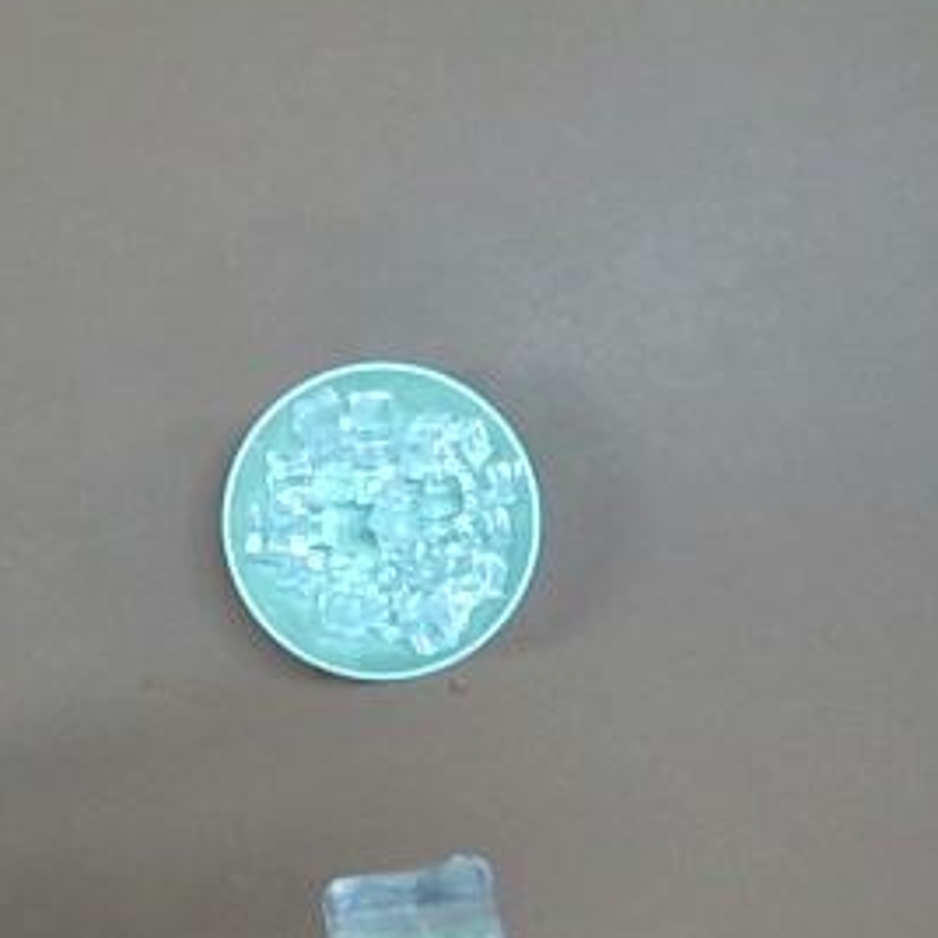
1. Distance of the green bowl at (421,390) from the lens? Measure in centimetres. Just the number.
58.5
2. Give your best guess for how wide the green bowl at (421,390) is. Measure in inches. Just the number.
5.4
